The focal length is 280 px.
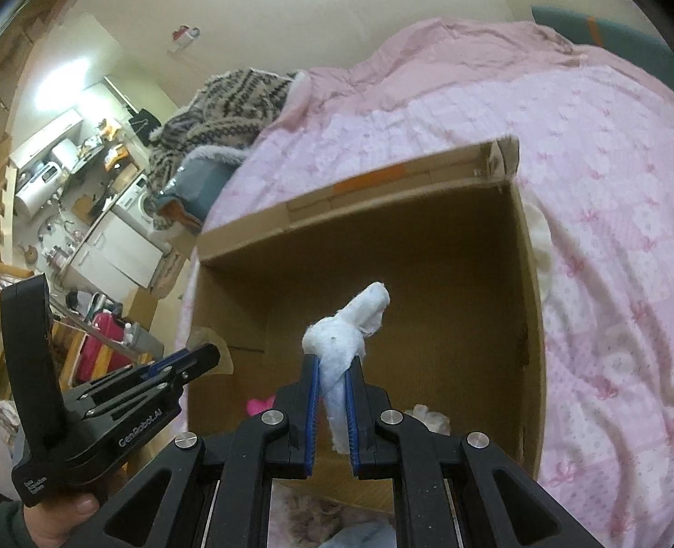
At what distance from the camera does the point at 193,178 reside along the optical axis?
545 mm

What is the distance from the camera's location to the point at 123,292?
195.8cm

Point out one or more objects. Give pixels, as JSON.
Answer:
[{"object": "bright kitchen light", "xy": [57, 81]}]

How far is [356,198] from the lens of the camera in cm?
35.6

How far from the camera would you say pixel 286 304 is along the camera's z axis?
320 millimetres

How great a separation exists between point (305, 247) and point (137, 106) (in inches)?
140.18

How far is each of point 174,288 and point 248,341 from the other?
200.2 cm

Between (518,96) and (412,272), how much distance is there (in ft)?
1.89

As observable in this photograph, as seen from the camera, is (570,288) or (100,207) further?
(100,207)

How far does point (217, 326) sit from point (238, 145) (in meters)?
0.59

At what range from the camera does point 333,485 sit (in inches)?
5.79

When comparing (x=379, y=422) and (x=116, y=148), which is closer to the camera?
(x=379, y=422)

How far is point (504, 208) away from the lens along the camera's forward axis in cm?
14.7

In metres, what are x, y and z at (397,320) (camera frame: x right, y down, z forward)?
(0.054, 0.041, 0.246)

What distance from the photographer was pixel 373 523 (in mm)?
151

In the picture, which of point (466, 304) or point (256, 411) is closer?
point (466, 304)

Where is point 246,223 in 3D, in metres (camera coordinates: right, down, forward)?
(-0.114, -0.065, 0.337)

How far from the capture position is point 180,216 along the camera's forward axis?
52.9 cm
